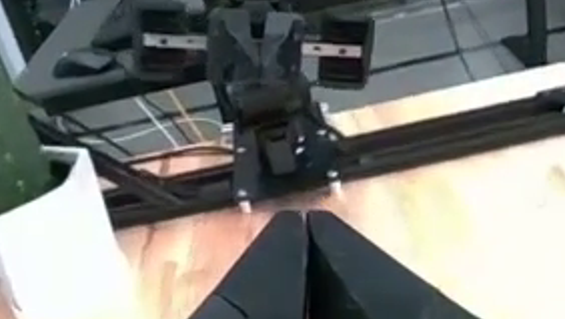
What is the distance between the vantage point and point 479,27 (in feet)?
10.631

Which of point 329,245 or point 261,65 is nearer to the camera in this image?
point 329,245

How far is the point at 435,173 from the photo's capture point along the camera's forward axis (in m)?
0.738

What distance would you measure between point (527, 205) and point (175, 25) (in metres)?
0.391

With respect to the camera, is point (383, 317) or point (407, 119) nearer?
point (383, 317)

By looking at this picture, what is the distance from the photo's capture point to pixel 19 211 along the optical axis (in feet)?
1.870

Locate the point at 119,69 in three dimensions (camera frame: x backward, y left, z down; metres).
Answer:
(-1.084, 0.278, -0.154)

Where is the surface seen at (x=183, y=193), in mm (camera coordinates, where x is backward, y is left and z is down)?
(-771, 119, 40)

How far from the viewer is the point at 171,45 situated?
510 millimetres

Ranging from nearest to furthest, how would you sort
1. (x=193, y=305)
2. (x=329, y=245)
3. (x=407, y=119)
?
(x=329, y=245), (x=193, y=305), (x=407, y=119)

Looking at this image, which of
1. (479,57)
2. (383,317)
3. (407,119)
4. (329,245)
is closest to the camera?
(383,317)

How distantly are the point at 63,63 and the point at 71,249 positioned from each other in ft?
1.951

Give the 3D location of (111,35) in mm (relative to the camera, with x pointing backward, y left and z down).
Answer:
(-1204, 325, -236)

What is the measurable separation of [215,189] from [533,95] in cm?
41.0

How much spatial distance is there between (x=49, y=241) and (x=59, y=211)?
3.0 centimetres

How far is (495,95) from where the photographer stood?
0.870 m

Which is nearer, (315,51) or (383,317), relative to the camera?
(383,317)

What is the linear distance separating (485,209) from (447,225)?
4.4 centimetres

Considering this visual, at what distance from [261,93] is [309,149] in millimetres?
102

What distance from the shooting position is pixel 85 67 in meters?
1.080

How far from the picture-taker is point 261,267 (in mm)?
82

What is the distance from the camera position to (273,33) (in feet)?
1.599

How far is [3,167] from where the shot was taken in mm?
587
